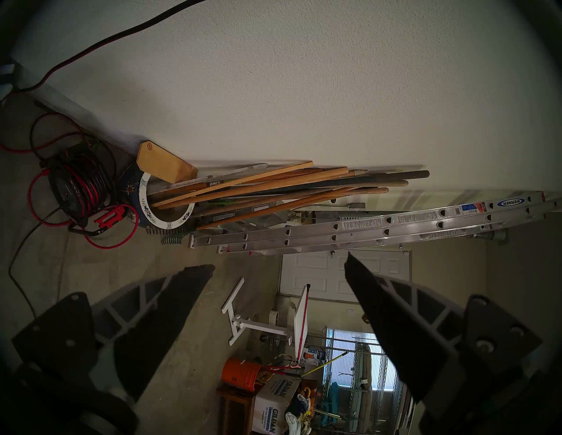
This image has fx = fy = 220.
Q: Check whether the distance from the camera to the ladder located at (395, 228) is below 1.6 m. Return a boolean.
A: True
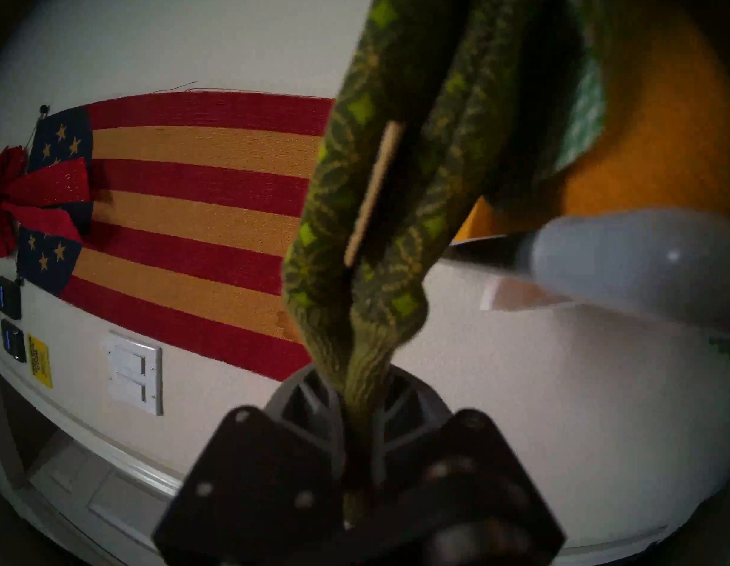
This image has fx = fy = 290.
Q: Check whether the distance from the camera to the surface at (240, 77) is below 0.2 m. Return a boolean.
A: False
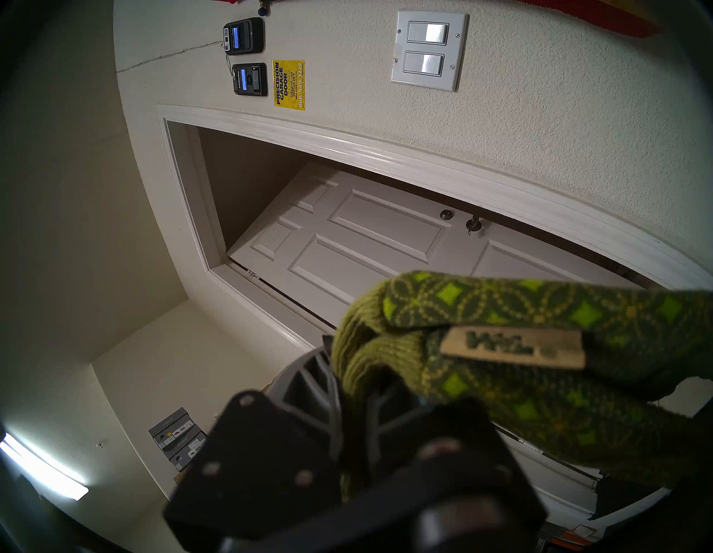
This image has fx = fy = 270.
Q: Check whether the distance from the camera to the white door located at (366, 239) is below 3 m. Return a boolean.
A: True
